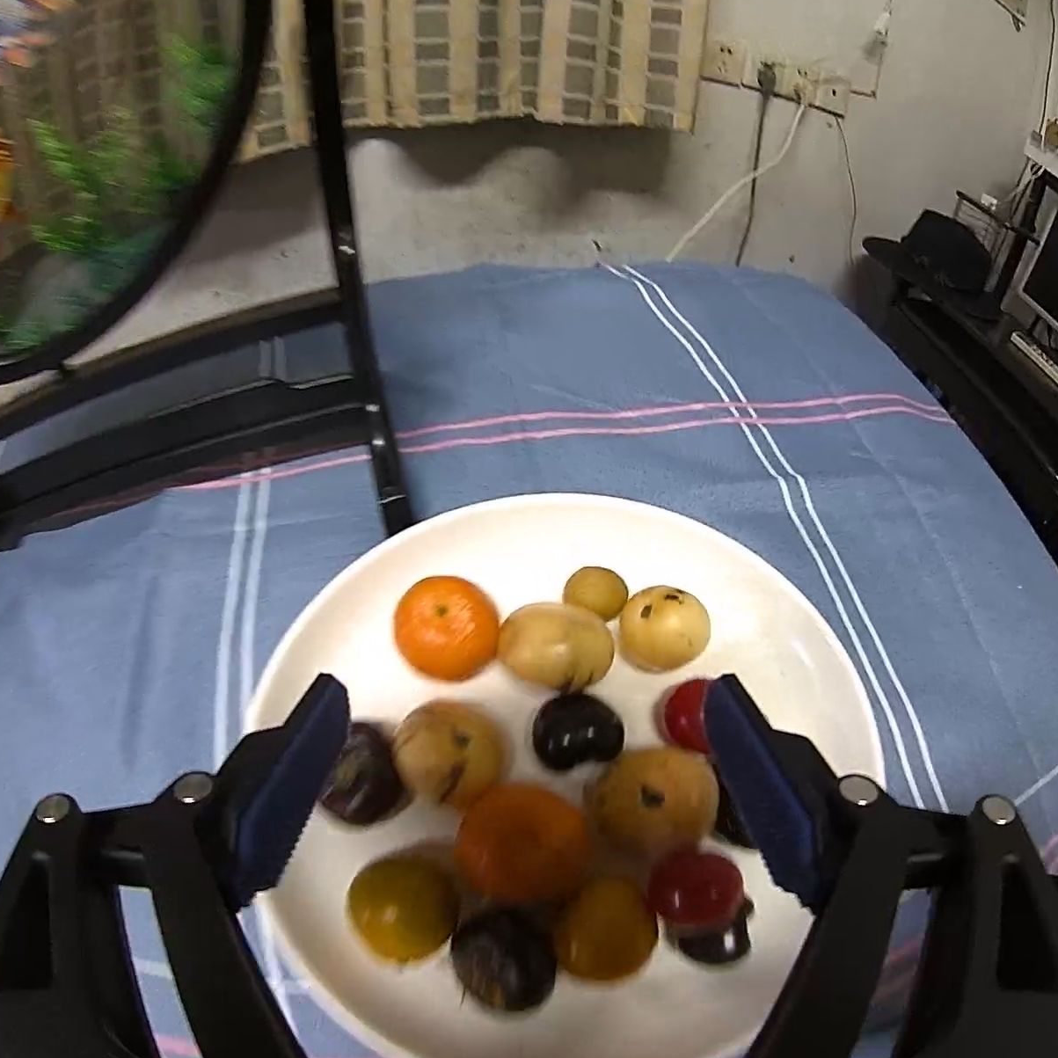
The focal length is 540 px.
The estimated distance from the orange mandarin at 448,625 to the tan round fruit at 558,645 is 4.4 cm.
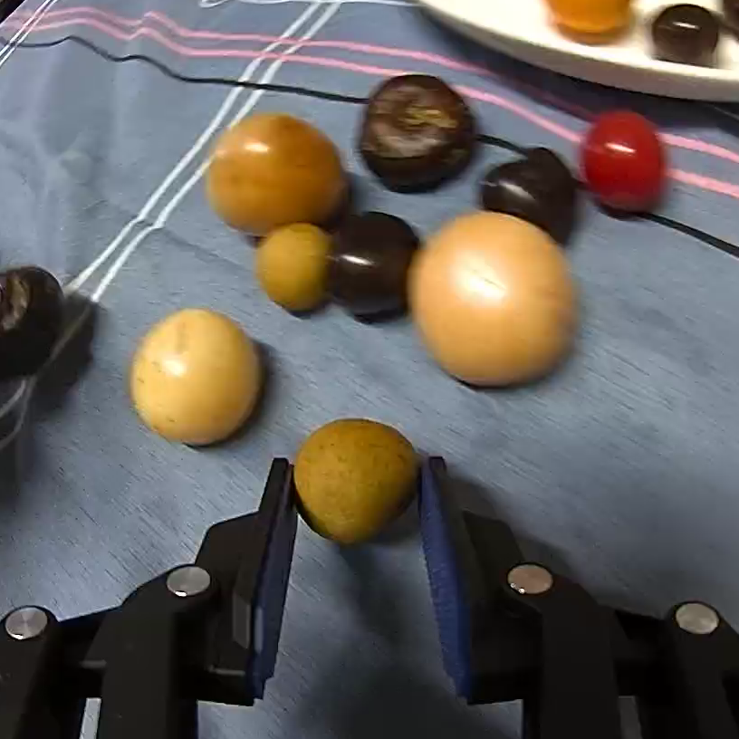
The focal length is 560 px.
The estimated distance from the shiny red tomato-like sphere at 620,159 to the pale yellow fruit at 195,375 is 13.6 cm.
